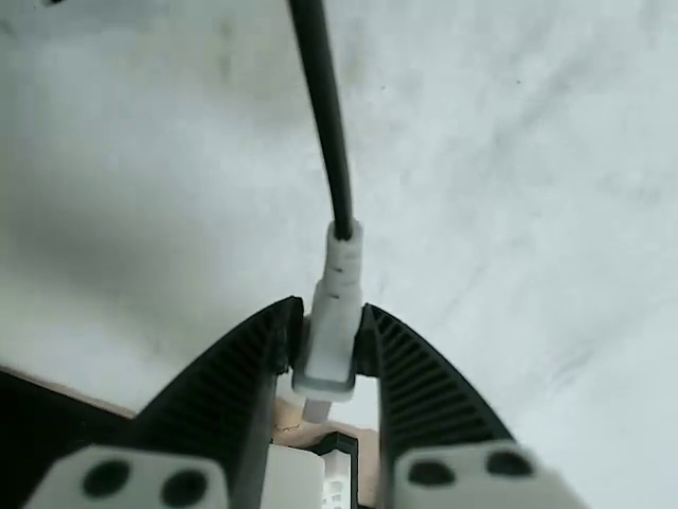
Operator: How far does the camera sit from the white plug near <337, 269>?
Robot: 4.6 inches
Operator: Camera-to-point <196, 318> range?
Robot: 8.4 inches
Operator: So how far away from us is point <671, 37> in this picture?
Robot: 5.6 inches
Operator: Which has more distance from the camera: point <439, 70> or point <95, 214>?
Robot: point <95, 214>
